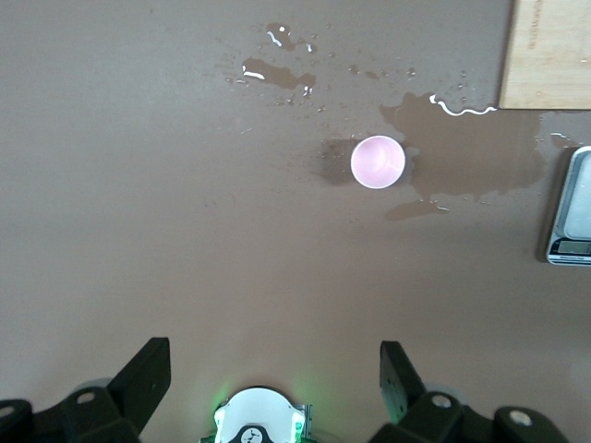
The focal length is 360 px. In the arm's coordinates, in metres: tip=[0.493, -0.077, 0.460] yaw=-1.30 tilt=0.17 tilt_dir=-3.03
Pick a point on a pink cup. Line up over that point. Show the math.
Pink cup: pixel (379, 161)
Going straight down, the gripper lands at: (299, 192)
Offset right in the image ~ 0.126 m
Offset up in the image ~ 0.055 m
Image right, in the arm's axes = (cos(yaw), sin(yaw)) = (cos(-1.30), sin(-1.30)) = (0.267, -0.964)
Image up, in the arm's axes = (-sin(yaw), cos(yaw)) = (0.964, 0.267)
Move = offset right * image right + offset up * image up = 0.126 * (0.267, -0.964) + 0.055 * (0.964, 0.267) = (0.087, -0.107) m
Target = tip + move = (0.493, -0.077) + (0.087, -0.107) = (0.580, -0.184) m
Length of the move = sqrt(0.087**2 + (-0.107)**2) = 0.138 m
Lined up before the move (within 0.02 m)? 0.138 >= 0.02, so no
